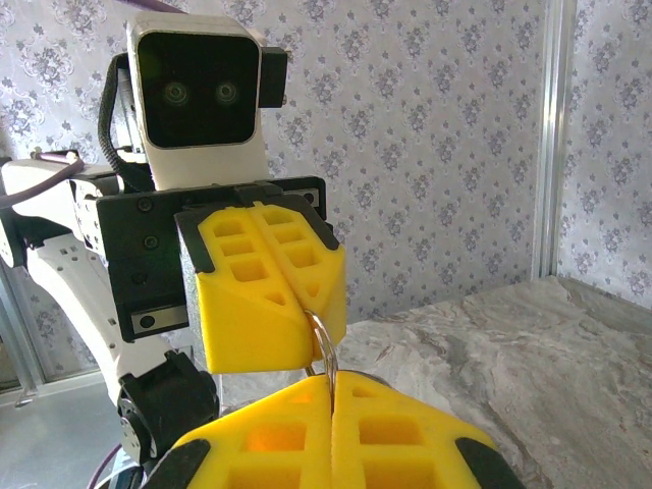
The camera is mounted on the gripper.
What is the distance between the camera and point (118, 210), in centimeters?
Approximately 14.7 centimeters.

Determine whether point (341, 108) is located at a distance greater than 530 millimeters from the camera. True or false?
True.

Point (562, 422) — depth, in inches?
Approximately 18.4 inches.

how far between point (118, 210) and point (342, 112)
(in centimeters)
Approximately 60.2 centimeters.

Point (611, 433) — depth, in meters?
Approximately 0.444 meters.

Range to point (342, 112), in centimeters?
Approximately 69.8 centimeters.

